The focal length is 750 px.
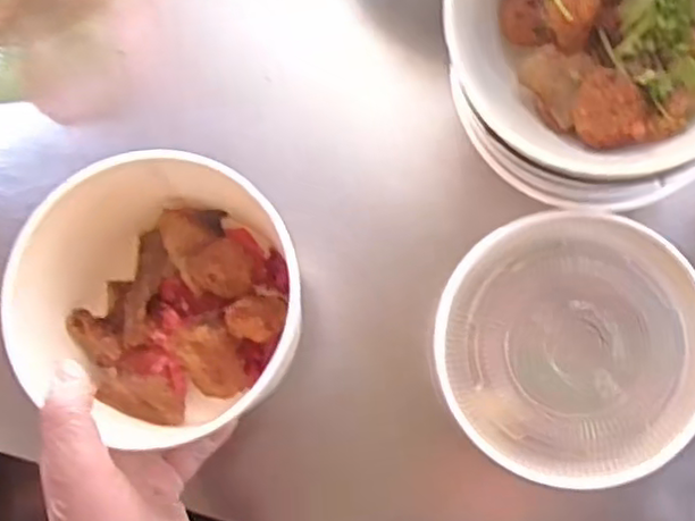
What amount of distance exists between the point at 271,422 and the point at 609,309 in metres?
0.239

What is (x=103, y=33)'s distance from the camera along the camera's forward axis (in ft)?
1.704

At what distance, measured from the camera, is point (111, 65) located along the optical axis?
511mm

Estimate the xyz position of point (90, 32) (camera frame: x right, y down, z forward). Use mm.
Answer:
(-171, -151, 521)

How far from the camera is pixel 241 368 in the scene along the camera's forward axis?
394mm

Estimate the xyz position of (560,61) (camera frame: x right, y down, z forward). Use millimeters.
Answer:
(100, -91, 351)

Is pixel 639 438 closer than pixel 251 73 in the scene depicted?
Yes

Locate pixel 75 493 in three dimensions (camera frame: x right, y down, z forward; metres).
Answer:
(-0.115, 0.099, 0.315)

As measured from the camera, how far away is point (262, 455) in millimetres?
491

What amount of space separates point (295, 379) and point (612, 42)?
28.5cm

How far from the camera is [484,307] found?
37.5 centimetres

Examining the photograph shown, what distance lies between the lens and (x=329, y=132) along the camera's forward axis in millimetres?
498

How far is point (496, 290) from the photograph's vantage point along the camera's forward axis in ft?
1.232

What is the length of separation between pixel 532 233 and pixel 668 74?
95mm

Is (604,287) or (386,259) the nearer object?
(604,287)

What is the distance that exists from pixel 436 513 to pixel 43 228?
0.298 m

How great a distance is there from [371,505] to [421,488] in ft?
0.115

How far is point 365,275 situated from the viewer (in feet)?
1.657

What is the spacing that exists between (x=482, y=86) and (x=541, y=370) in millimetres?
140

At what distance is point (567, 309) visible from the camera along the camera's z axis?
0.369 meters

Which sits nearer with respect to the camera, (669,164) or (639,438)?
(669,164)

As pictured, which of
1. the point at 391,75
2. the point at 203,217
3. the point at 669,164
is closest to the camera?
the point at 669,164

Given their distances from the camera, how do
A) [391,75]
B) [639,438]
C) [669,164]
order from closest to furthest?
[669,164] < [639,438] < [391,75]
